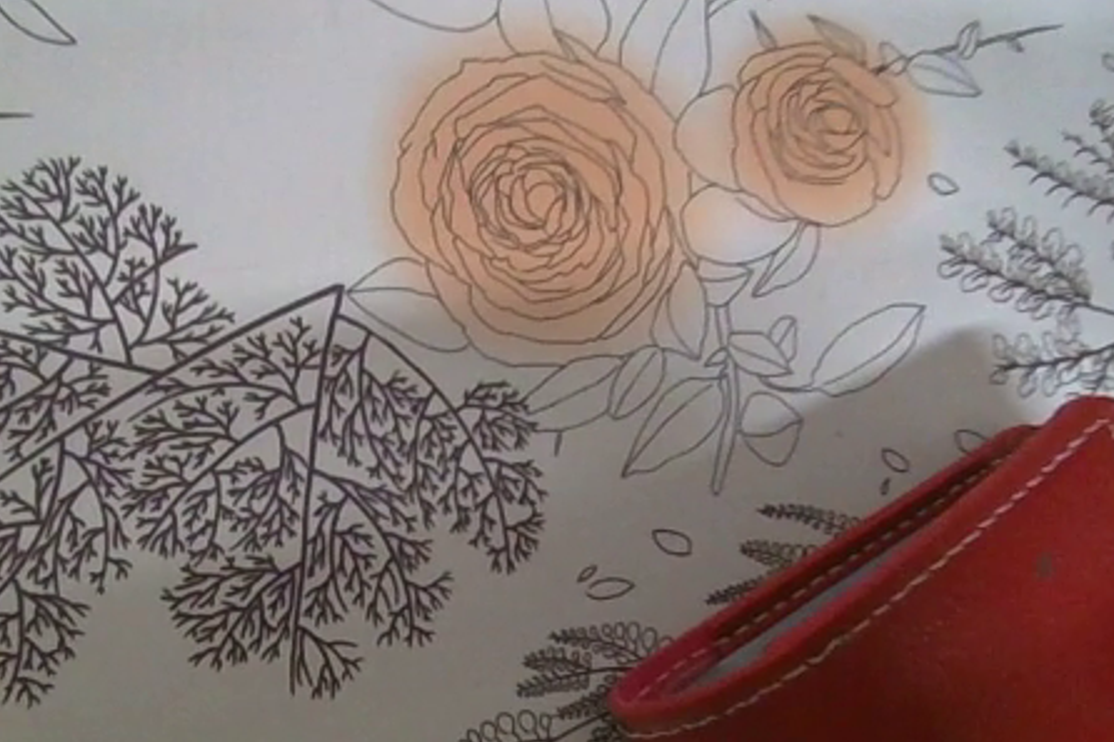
Input: What's the actual width across the line-drawn rose at (540, 186)?
Output: It's about 0.038 m across.
Input: So how far away from us is the line-drawn rose at (540, 186) in this picture?
Output: I'd estimate 0.124 m.
